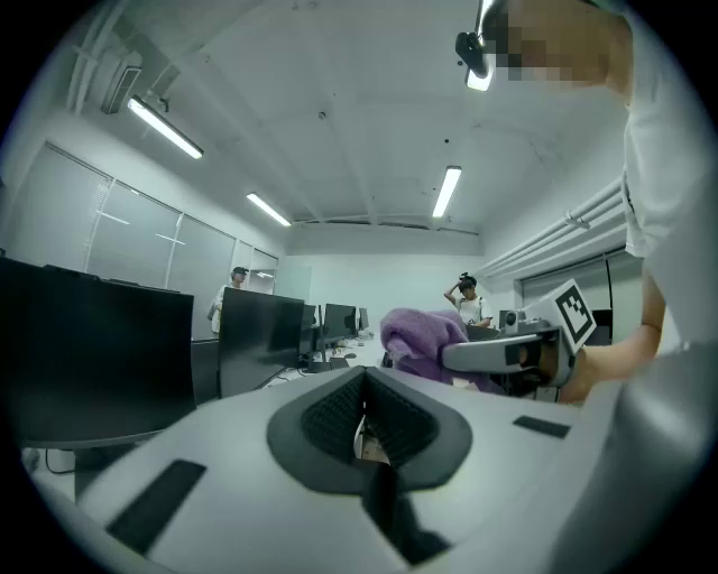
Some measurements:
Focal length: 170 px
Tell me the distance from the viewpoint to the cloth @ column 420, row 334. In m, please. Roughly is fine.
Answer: It's about 0.15 metres away.
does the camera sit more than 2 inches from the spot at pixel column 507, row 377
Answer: yes
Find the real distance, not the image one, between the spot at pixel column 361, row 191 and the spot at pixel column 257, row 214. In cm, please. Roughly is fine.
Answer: Roughly 243 centimetres in a straight line.
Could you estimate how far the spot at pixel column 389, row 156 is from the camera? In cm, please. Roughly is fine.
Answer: Roughly 234 centimetres from the viewpoint.
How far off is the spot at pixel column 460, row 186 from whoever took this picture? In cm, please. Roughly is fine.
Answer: 274 centimetres.
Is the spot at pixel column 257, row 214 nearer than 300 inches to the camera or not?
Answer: yes
